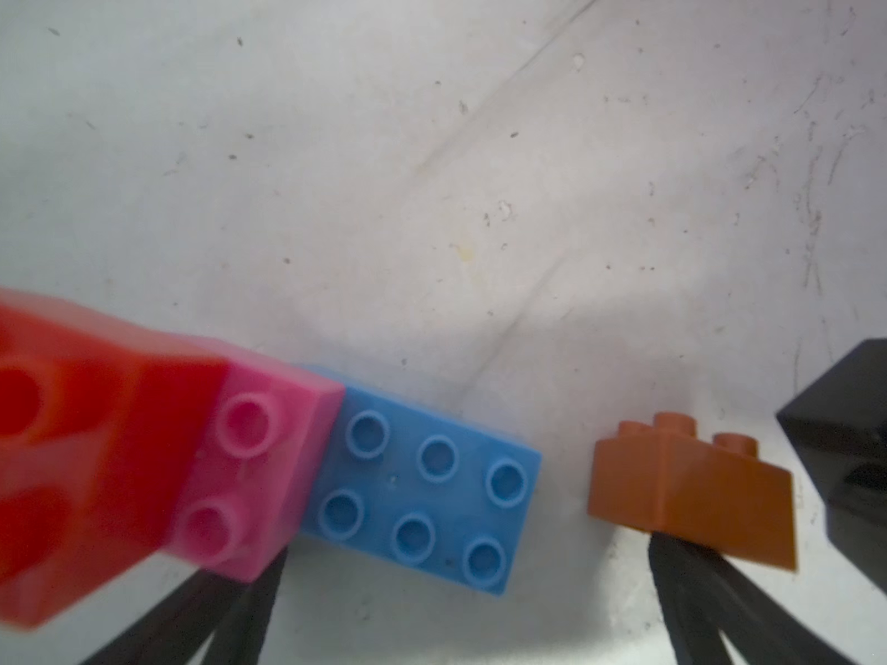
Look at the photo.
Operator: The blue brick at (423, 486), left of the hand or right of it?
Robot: left
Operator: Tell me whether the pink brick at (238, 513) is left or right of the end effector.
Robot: left
